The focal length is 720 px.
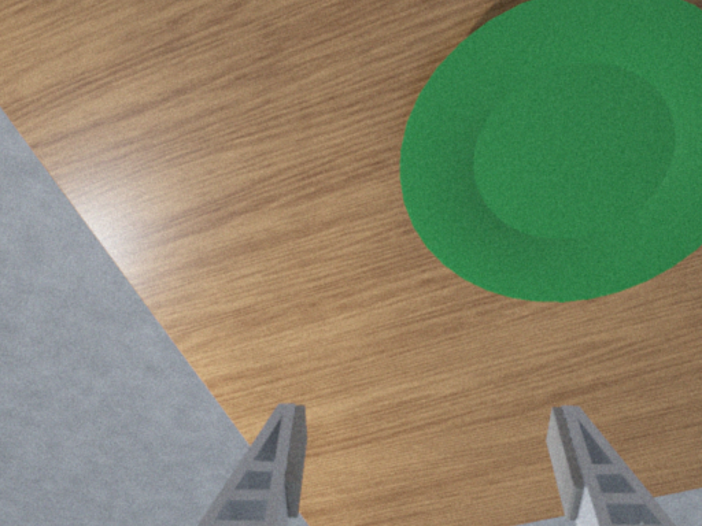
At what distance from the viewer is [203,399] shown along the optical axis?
74.65 inches

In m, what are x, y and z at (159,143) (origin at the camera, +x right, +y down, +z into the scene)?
(-0.109, -0.069, 0.416)

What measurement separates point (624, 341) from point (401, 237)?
178 millimetres

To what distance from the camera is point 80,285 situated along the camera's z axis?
1682mm

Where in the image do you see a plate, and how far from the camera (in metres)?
[582,143], 0.400 metres

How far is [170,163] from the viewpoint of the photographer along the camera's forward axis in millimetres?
424

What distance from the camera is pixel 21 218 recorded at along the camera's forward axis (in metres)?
1.57

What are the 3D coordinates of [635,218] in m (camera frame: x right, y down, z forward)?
(0.170, -0.027, 0.427)

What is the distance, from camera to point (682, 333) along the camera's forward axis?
487mm

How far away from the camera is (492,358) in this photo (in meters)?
0.51

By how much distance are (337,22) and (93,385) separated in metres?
1.70

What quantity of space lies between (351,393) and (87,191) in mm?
232

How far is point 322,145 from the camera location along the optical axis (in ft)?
1.35

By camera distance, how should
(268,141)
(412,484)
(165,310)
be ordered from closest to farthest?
(268,141) < (165,310) < (412,484)

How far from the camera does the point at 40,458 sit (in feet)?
6.78

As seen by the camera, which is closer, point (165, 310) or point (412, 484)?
point (165, 310)

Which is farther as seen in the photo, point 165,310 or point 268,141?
point 165,310

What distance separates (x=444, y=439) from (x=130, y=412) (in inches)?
60.87
